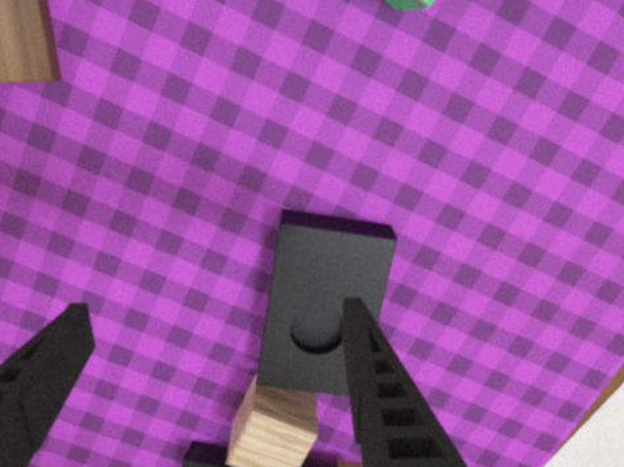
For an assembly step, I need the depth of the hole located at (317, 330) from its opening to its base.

0.7 centimetres

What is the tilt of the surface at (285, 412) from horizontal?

90 degrees

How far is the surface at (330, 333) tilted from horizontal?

1 degree

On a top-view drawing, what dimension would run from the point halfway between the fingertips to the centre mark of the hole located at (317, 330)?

5.5 centimetres

